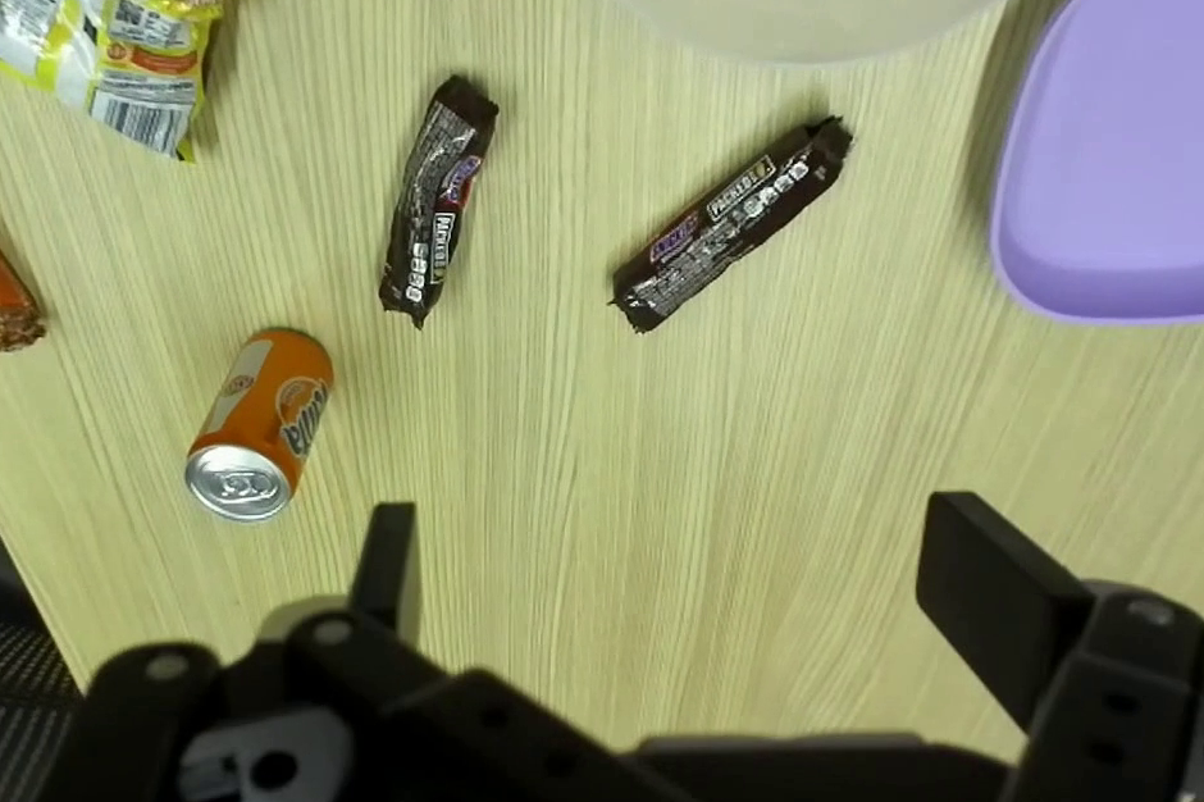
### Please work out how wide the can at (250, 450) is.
approx. 2.1 inches

